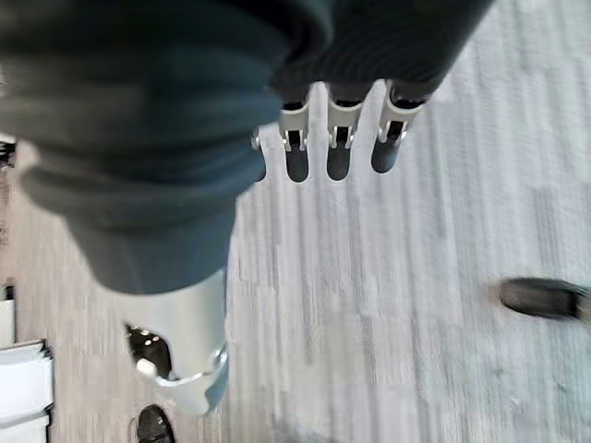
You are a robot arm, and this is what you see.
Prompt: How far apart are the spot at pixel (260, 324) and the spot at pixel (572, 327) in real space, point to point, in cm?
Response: 75.2

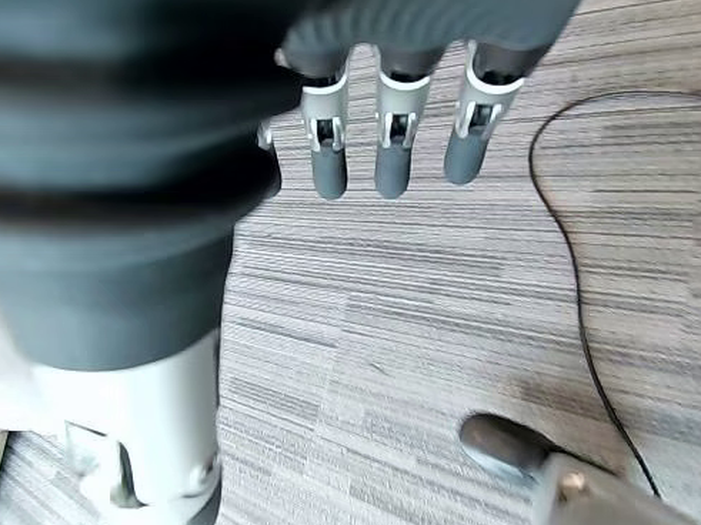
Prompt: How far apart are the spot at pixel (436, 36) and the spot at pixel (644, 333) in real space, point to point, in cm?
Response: 61.0

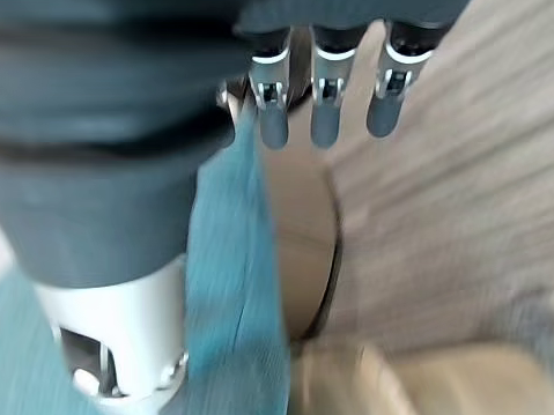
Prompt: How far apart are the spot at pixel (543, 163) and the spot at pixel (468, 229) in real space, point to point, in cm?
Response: 14.8

